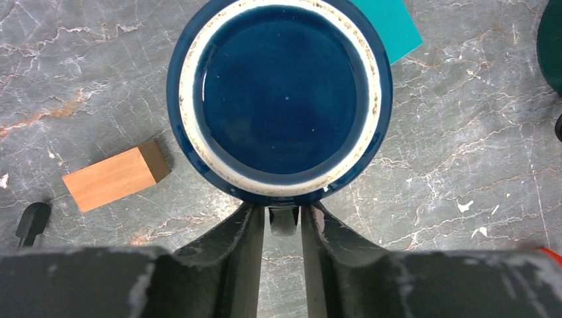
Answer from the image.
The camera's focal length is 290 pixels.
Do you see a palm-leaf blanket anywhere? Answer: No
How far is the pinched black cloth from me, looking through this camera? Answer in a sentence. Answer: This photo doesn't show any pinched black cloth.
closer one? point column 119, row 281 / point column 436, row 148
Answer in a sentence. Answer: Point column 119, row 281 is in front.
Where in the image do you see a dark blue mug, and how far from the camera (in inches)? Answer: column 281, row 93, 4.0 inches
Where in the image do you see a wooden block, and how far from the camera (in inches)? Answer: column 116, row 176, 6.5 inches
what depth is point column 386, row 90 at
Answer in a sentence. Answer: I'd say 3.9 inches.
